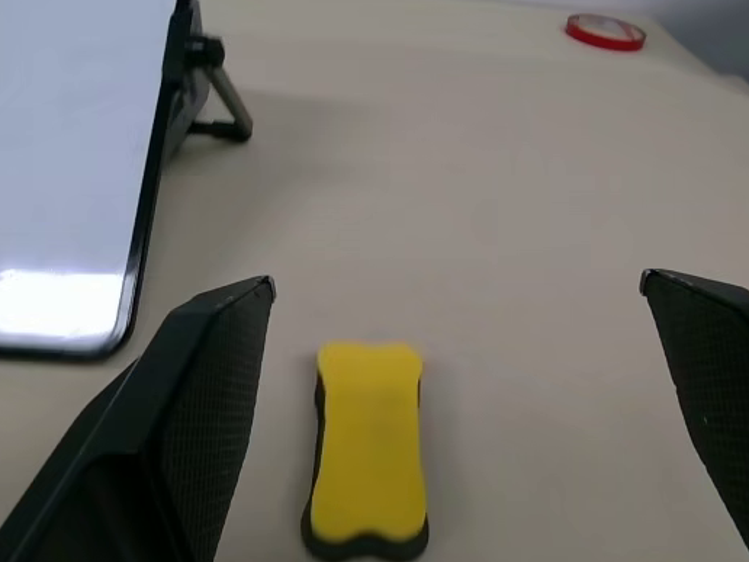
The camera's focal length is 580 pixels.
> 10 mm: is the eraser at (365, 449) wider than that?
yes
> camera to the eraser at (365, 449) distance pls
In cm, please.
Around 17.0 cm.
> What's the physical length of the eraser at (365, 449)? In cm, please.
Approximately 6.6 cm.
